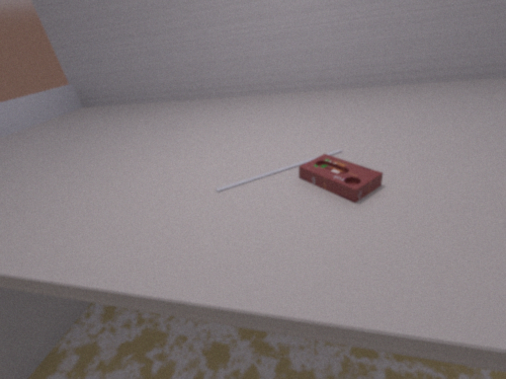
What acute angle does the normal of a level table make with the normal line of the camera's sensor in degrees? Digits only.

59

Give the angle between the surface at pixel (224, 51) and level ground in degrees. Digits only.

90

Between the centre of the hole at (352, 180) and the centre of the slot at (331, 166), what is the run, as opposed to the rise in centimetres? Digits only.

5.4

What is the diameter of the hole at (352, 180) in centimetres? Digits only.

2.4

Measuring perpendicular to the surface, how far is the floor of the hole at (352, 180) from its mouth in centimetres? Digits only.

0.9

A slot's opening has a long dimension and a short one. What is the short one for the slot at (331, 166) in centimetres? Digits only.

2.4

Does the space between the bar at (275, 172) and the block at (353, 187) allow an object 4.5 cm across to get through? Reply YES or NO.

NO

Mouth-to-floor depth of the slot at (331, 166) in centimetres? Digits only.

0.8

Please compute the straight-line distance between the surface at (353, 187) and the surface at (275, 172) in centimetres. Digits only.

15.1

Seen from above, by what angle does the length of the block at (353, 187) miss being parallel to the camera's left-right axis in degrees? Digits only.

54

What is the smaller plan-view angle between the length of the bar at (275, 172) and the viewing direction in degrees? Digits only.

70

